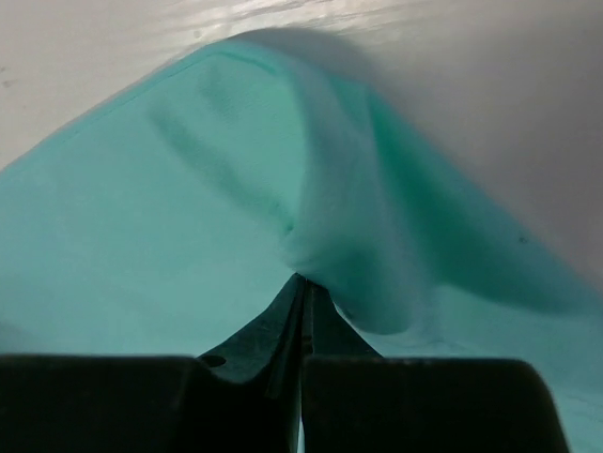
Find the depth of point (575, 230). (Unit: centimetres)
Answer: About 11.3 cm
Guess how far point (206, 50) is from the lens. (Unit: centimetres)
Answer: About 12.7 cm
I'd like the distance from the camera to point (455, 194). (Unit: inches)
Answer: About 4.7 in
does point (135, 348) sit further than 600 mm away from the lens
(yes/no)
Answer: No
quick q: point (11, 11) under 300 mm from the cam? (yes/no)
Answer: Yes
